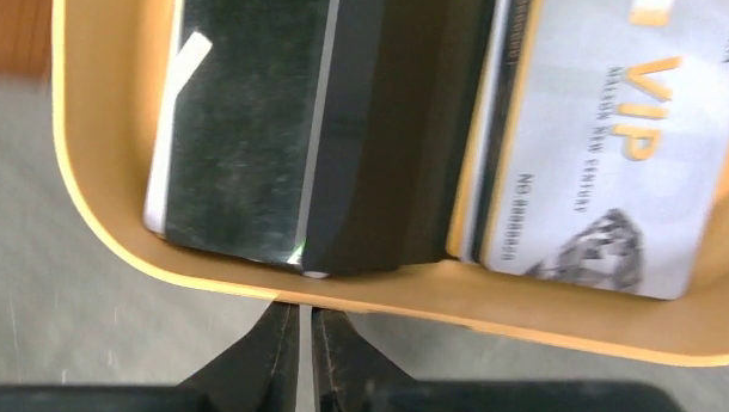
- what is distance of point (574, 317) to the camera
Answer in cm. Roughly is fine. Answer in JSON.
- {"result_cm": 12}
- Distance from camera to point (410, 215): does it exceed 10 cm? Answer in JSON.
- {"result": true}
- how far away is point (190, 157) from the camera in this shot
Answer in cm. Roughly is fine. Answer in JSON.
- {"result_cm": 12}
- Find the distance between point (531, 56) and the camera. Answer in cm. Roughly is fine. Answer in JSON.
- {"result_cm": 13}
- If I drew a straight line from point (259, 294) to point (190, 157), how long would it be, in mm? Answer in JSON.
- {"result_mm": 35}
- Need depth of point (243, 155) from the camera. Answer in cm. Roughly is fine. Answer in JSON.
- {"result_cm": 11}
